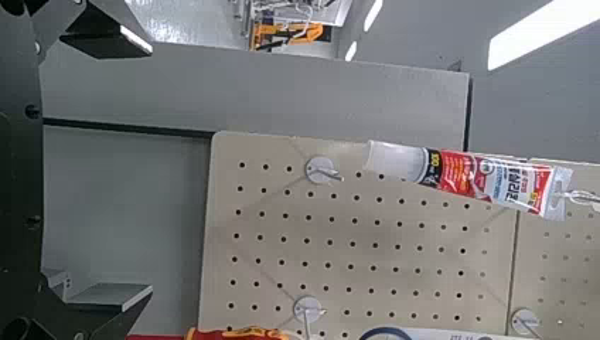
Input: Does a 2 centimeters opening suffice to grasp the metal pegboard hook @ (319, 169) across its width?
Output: No
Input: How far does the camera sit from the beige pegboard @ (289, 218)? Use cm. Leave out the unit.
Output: 37.9
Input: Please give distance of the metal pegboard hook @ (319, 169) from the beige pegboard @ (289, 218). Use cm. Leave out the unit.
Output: 7.1
